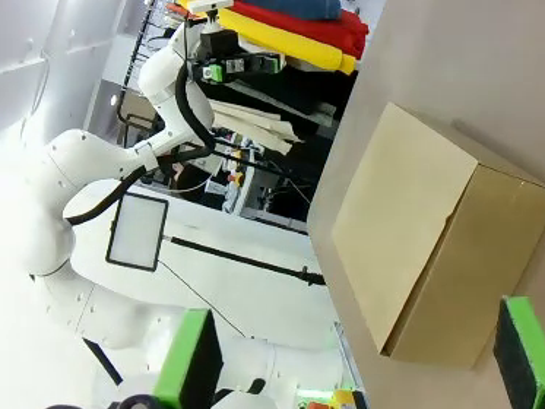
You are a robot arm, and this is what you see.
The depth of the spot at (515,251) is 0.4 metres.
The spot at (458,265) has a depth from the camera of 0.4 metres.
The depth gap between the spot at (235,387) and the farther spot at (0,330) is 0.4 metres.
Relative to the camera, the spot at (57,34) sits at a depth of 4.2 metres.
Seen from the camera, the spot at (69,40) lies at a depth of 4.6 metres.
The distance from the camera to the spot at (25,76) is 3.8 metres.
